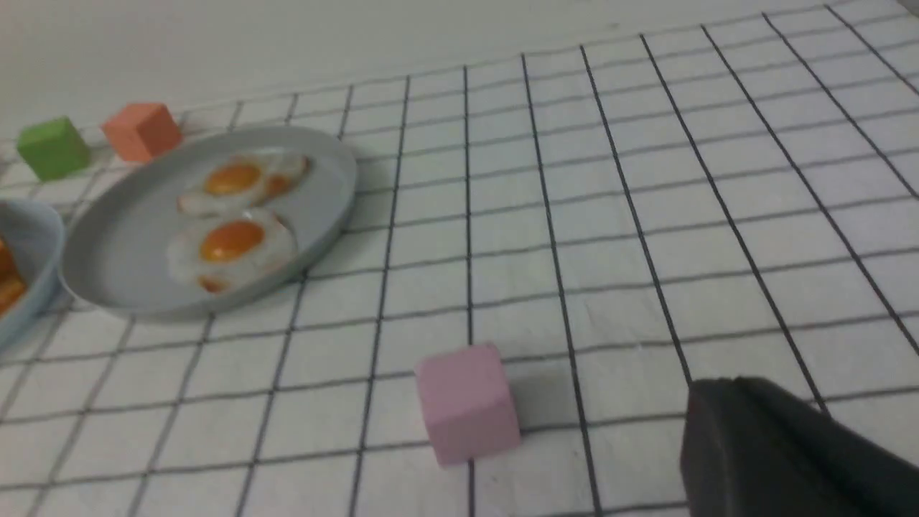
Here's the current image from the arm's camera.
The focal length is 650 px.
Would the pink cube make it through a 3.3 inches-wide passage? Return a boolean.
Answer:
True
